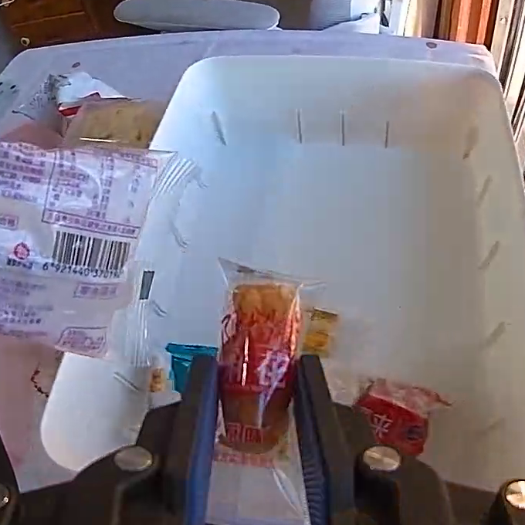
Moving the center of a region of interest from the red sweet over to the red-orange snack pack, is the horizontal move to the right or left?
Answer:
Left.
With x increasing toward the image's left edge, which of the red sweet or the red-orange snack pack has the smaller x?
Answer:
The red sweet.
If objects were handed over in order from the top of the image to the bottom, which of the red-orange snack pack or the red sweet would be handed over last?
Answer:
The red sweet.
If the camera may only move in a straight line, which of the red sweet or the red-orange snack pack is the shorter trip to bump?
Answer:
The red-orange snack pack.
